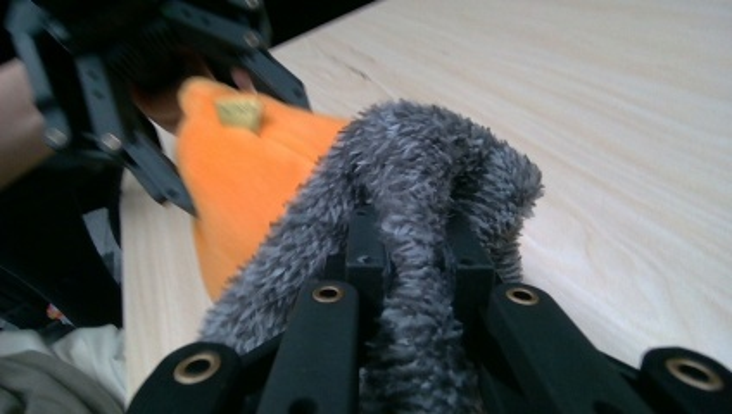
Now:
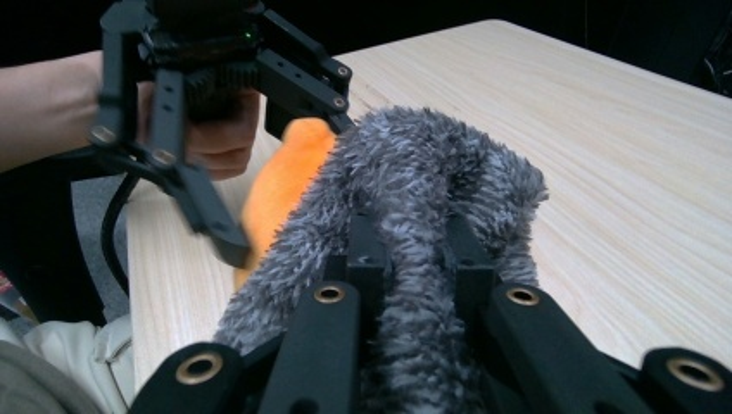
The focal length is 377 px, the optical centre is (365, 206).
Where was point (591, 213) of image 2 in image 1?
[601, 133]
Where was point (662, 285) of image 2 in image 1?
[690, 198]
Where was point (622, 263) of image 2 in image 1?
[640, 180]
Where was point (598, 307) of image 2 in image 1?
[612, 234]
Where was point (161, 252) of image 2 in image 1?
[152, 245]
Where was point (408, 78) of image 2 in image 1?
[394, 33]
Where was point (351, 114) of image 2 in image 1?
[335, 81]
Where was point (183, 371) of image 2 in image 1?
on the gripper
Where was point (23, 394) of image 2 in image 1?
[49, 396]
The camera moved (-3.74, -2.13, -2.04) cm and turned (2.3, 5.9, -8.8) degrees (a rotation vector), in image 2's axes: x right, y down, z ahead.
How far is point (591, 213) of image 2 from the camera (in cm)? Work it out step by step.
Same point in image 1: (601, 133)
Lens distortion: small
With the camera's turn undone = (601, 133) rotated by (-2.3, -5.9, 8.8) degrees = (556, 184)
Disparity in x = 556 − 591 = -35 px
Pixels from centre = 556 − 365 = 191 px
Depth = (focal length × move right − pixels from centre × move ahead) / disparity = (377 × (-3.74) − 191 × (-2.04)) / (-35) = (-1409.98 − (-389.64)) / (-35) = -1020.34 / (-35) = 29.2 cm
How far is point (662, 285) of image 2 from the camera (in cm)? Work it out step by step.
Same point in image 1: (690, 198)
Lens distortion: small
With the camera's turn undone = (690, 198) rotated by (-2.3, -5.9, 8.8) degrees = (625, 256)
Disparity in x = 625 − 662 = -37 px
Pixels from centre = 625 − 365 = 260 px
Depth = (focal length × move right − pixels from centre × move ahead) / disparity = (377 × (-3.74) − 260 × (-2.04)) / (-37) = (-1409.98 − (-530.4)) / (-37) = -879.58 / (-37) = 23.8 cm
